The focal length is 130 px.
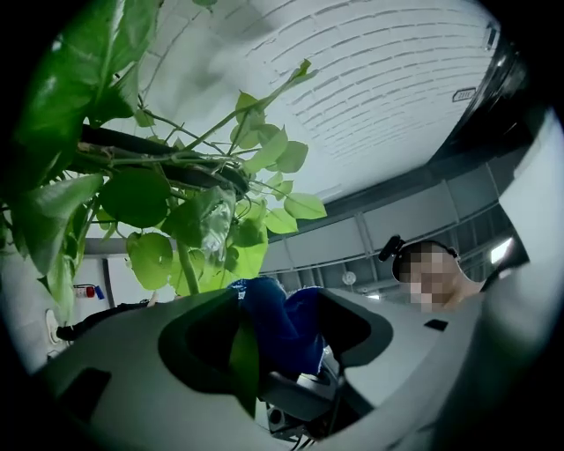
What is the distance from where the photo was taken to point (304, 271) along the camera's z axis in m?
2.404

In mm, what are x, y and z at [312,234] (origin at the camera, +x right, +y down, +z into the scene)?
(516, 170, 2109)

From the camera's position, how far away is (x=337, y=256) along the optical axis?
1867 mm

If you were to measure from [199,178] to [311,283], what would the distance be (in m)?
2.515

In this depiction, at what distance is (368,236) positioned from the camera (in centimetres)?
163.3

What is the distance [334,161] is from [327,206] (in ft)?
4.502

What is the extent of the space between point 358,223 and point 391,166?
0.870m

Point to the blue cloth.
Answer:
(284, 321)

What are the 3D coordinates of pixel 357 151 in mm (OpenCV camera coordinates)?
(603, -576, 883)

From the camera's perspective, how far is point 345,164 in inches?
41.66

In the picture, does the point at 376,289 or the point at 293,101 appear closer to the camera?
the point at 293,101

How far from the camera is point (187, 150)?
0.204 m

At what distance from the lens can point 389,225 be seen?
58.92 inches

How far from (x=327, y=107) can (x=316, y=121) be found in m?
0.096

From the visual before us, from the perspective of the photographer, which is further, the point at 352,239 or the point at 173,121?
the point at 352,239

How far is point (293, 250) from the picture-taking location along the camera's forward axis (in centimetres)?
228.6

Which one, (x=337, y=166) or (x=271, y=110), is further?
(x=337, y=166)

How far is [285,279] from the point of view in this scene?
2.630m
